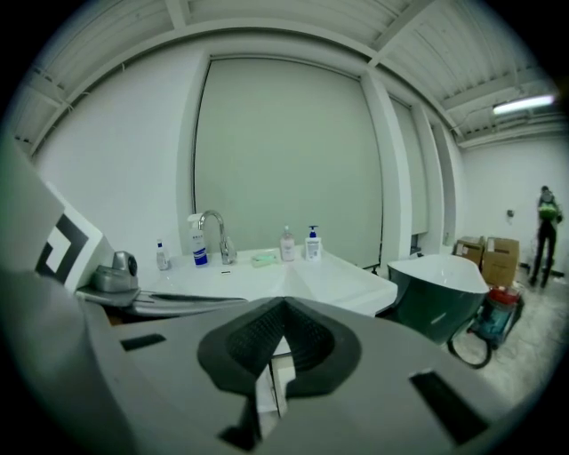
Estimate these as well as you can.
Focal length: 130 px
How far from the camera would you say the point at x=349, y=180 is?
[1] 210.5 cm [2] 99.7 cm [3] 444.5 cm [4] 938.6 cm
[2] 99.7 cm
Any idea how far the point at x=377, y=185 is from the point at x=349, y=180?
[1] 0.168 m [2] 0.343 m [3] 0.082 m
[2] 0.343 m
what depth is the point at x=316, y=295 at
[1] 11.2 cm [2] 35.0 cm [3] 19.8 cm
[2] 35.0 cm
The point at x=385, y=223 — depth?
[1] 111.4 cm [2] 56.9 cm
[1] 111.4 cm
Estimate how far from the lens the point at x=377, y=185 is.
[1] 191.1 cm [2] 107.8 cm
[2] 107.8 cm
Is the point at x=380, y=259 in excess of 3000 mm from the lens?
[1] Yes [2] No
[2] No
